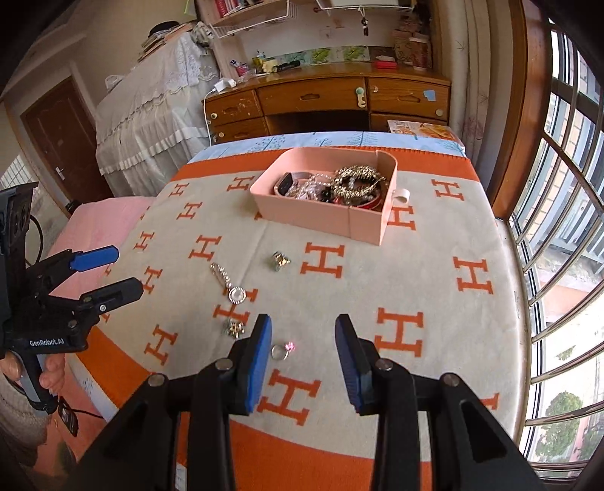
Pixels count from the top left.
So how far is the spot at (317, 243) from the spot at (366, 104)? In cm, please.
81.5
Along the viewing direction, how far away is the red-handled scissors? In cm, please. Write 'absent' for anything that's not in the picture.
absent
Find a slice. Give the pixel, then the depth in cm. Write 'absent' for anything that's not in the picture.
absent
Give a pixel on a pink tray, and its distance along the optical axis in cm. Write 'absent' for anything that's not in the picture.
(302, 217), 27.6 centimeters
I need to know: is the spot at (319, 181) nearer the camera than the spot at (124, 209) is?
yes
